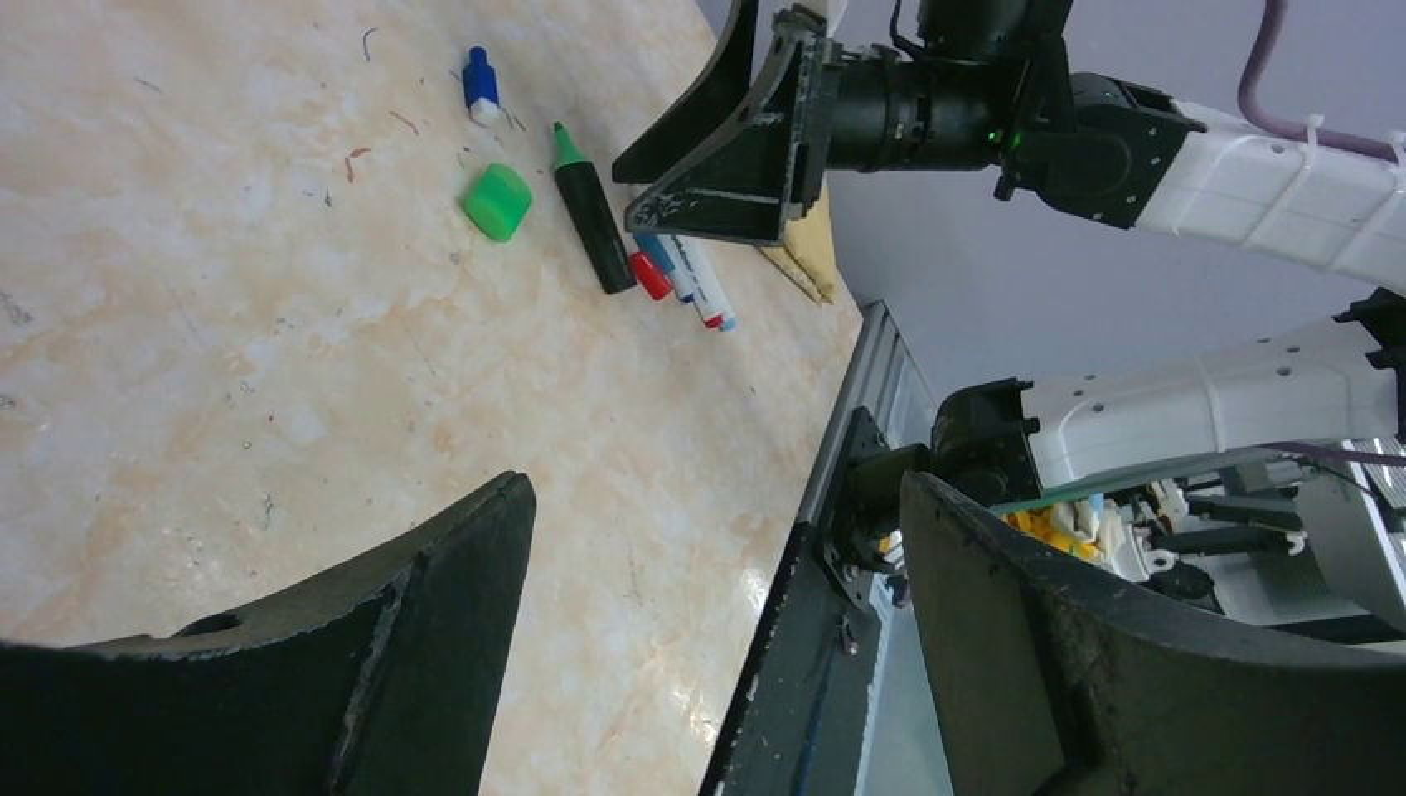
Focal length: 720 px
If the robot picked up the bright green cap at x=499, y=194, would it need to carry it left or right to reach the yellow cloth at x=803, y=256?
right
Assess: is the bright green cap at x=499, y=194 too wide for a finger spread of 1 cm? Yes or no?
yes
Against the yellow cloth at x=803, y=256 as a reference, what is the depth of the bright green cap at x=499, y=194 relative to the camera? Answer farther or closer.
closer
